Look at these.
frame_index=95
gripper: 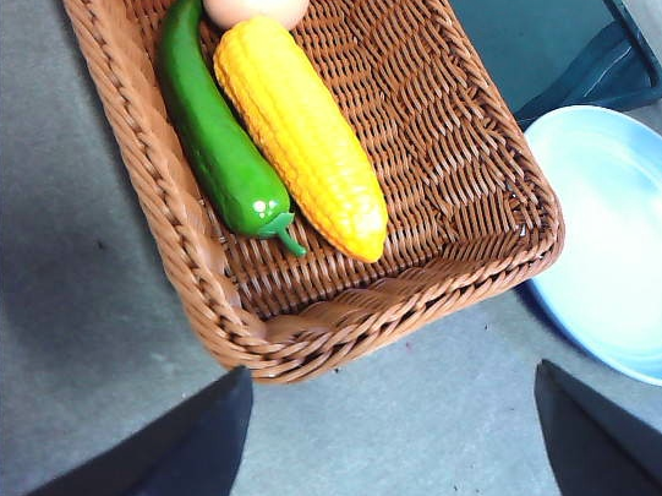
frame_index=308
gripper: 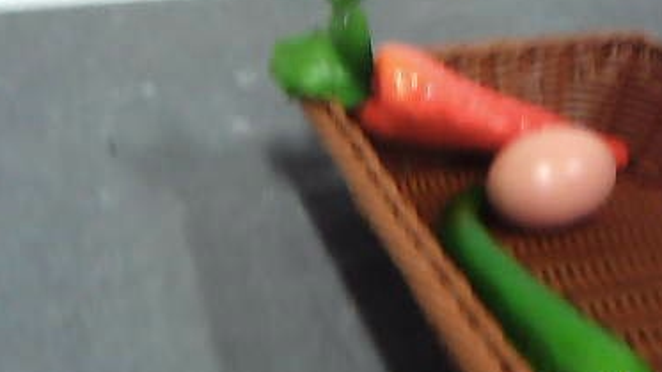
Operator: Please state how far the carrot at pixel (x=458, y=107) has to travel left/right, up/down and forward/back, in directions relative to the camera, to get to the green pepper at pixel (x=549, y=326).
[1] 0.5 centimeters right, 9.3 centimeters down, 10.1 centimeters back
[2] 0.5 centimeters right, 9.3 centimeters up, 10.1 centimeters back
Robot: [1] 0.5 centimeters right, 9.3 centimeters down, 10.1 centimeters back
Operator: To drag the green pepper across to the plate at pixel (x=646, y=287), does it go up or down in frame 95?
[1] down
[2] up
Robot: [1] down
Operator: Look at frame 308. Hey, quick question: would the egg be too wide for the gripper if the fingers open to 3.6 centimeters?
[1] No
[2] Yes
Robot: [2] Yes
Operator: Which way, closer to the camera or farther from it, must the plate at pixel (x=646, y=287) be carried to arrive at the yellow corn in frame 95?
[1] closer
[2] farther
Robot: [1] closer
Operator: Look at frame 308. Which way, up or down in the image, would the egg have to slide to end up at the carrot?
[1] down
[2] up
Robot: [2] up
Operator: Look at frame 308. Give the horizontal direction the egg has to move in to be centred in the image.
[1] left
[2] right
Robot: [1] left
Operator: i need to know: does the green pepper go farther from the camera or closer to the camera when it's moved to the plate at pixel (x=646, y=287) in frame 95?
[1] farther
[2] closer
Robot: [1] farther
